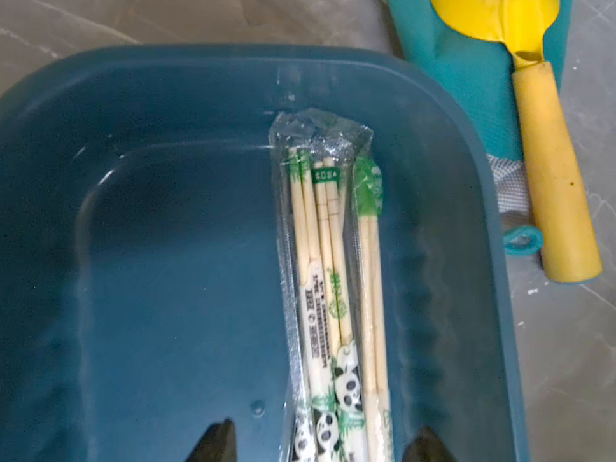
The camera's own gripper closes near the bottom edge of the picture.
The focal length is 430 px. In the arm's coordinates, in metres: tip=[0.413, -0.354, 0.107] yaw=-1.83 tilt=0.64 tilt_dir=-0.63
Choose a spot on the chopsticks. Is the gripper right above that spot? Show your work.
Chopsticks: at (334, 268)
Where the gripper would land: (257, 361)
Error right in the picture ≈ 0.032 m
Error up in the picture ≈ 0.038 m
Picture right, in the arm's axes = (cos(yaw), sin(yaw)) = (cos(-1.83), sin(-1.83)) = (-0.256, -0.967)
Picture up, in the arm's axes = (-sin(yaw), cos(yaw)) = (0.967, -0.256)
Move = error right * picture right + error up * picture up = 0.032 * (-0.256, -0.967) + 0.038 * (0.967, -0.256) = (0.029, -0.041) m
New position = tip + move = (0.413, -0.354) + (0.029, -0.041) = (0.442, -0.395) m
Length of the move = sqrt(0.029^2 + (-0.041)^2) = 0.050 m
Lined up (within 0.02 m)? 0.050 >= 0.02, so no
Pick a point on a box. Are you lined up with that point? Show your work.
Box: at (16, 301)
Where the gripper would land: (257, 361)
Error right in the picture ≈ -0.081 m
Error up in the picture ≈ 0.028 m
Picture right, in the arm's axes = (cos(yaw), sin(yaw)) = (cos(-1.83), sin(-1.83)) = (-0.256, -0.967)
Picture up, in the arm's axes = (-sin(yaw), cos(yaw)) = (0.967, -0.256)
Move = error right * picture right + error up * picture up = -0.081 * (-0.256, -0.967) + 0.028 * (0.967, -0.256) = (0.048, 0.071) m
New position = tip + move = (0.413, -0.354) + (0.048, 0.071) = (0.461, -0.283) m
Length of the move = sqrt(0.048^2 + 0.071^2) = 0.086 m
Lined up (within 0.02 m)? 0.086 >= 0.02, so no
